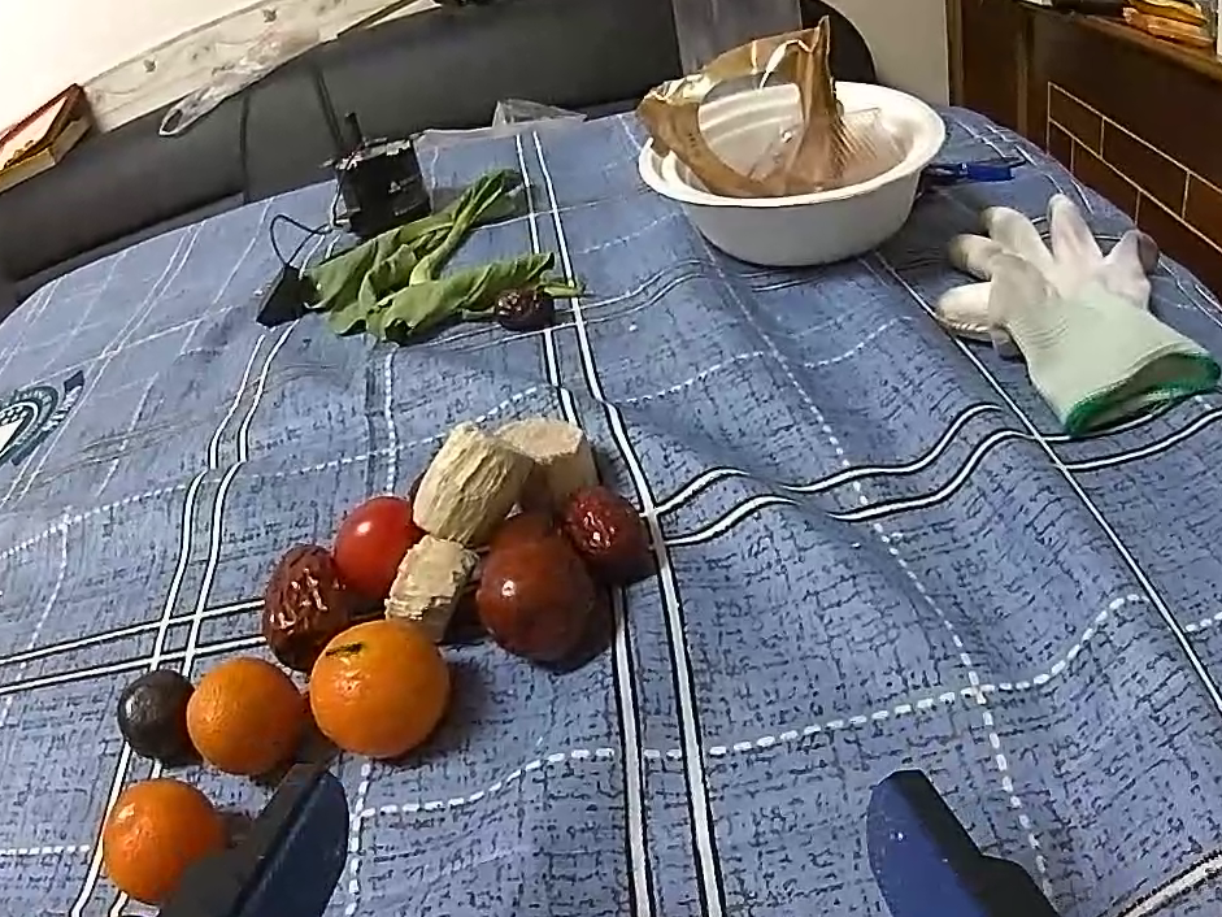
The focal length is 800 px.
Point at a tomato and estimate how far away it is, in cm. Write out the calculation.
Position in the image: (374, 535)
Edges: (348, 585), (400, 498)
Size in pixels = sqrt((400 - 348)^2 + (585 - 498)^2) = 101 px
True size ≈ 2.9 cm
Distance from the camera = focal length * true size / size in pixels = 800 * 2.9 / 101 = 23.0 cm
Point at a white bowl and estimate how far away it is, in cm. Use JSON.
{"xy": [836, 225], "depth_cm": 30.9}
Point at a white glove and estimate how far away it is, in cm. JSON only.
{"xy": [1074, 265], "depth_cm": 28.6}
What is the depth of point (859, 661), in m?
0.19
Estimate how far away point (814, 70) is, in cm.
29.3
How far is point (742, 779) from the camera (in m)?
0.17
